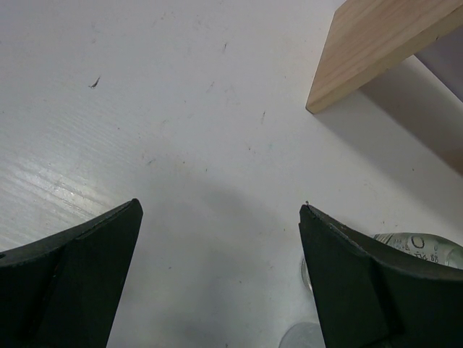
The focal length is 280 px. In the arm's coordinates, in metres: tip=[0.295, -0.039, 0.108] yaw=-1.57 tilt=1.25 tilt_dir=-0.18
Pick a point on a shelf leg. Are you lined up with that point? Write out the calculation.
Shelf leg: at (369, 51)
Where the gripper would land if it went straight down: (167, 230)
Offset right in the image ≈ 0.163 m
Offset up in the image ≈ 0.180 m
Image right, in the arm's axes = (cos(yaw), sin(yaw)) = (cos(-1.57), sin(-1.57)) = (0.001, -1.000)
Image up, in the arm's axes = (-sin(yaw), cos(yaw)) = (1.000, 0.001)
Move = offset right · image right + offset up · image up = 0.163 · (0.001, -1.000) + 0.180 · (1.000, 0.001) = (0.180, -0.163) m
Target = tip + move = (0.295, -0.039) + (0.180, -0.163) = (0.475, -0.202) m
Distance to move = √(0.180² + (-0.163)²) = 0.243 m
Lined up (within 0.02 m)? 0.243 ≥ 0.02, so no
